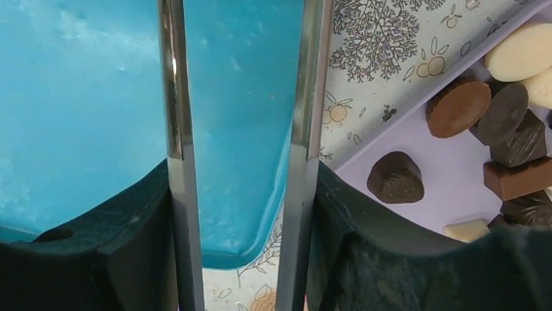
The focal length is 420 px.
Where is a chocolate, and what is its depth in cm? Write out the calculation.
Location: (394, 179)
Opposite edges: (377, 161), (416, 201)
Apparent size = √((416 - 377)² + (201 - 161)²) = 56 px
True size ≈ 3.1 cm
Distance from the camera = focal length · true size / apparent size = 420 · 3.1 / 56 = 23.2 cm
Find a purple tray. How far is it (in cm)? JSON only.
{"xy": [460, 201], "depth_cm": 26.4}
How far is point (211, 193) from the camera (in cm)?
25.0
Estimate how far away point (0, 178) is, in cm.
23.9
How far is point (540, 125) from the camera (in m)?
0.232
